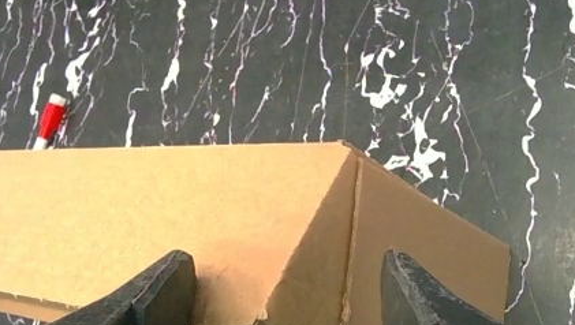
**How far is pixel (552, 251) to pixel (376, 60)? Use cm. Roughly is fine. Don't use digits.**
sixteen centimetres

**what depth is pixel (568, 159) at
Use cm. Roughly is fine. Don't use digits.**
thirty centimetres

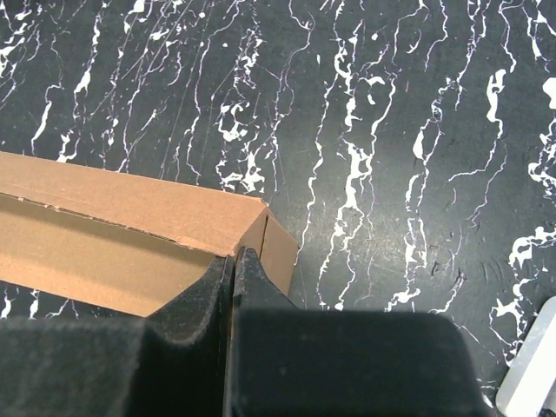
**How far is pixel (520, 85) to pixel (328, 67)? Use cm. Roughly is fine. Don't use digits.**
eighteen centimetres

**what depth is pixel (364, 300) at
Use cm. Roughly is fine. Don't use digits.**
thirty-four centimetres

